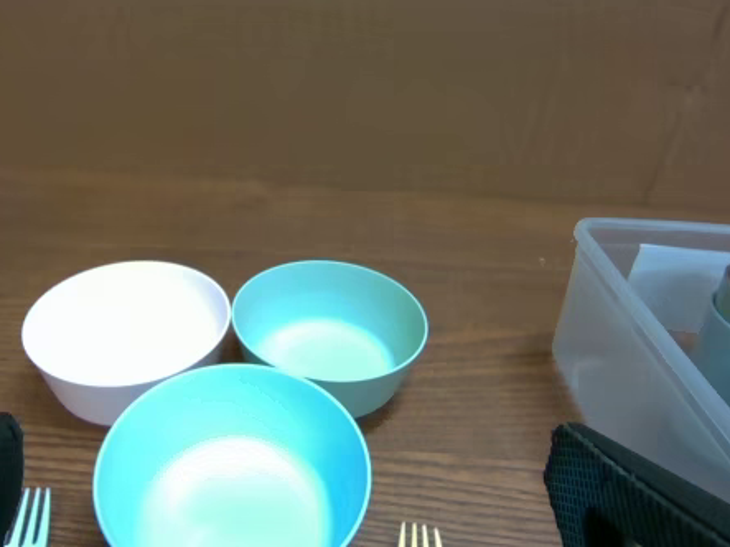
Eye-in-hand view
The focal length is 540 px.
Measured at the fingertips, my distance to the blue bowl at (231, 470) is 20.0 centimetres.
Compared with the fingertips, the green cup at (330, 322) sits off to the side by 2.9 centimetres right.
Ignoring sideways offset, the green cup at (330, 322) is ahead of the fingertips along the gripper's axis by 25.4 centimetres.
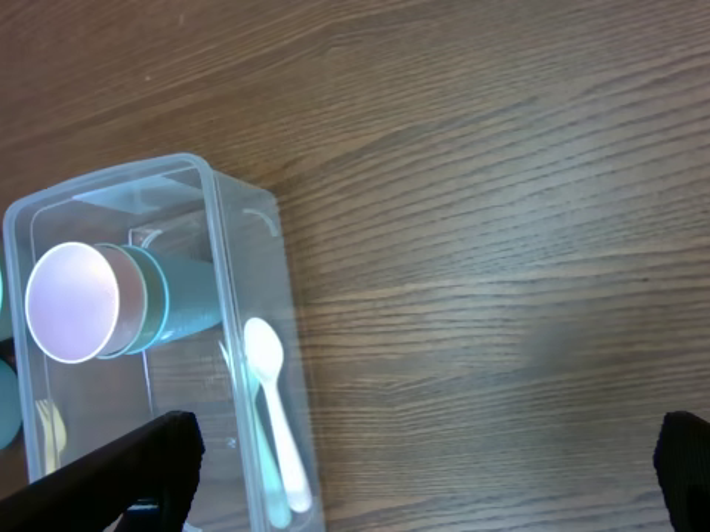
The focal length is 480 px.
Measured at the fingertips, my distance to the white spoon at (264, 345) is 33.5 centimetres.
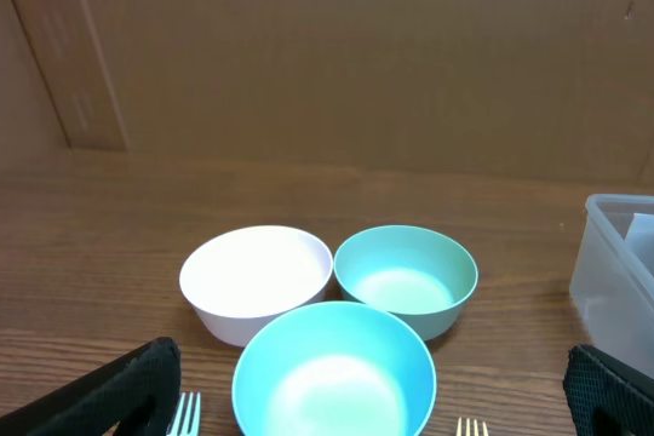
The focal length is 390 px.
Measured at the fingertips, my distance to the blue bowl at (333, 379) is 20.0 centimetres.
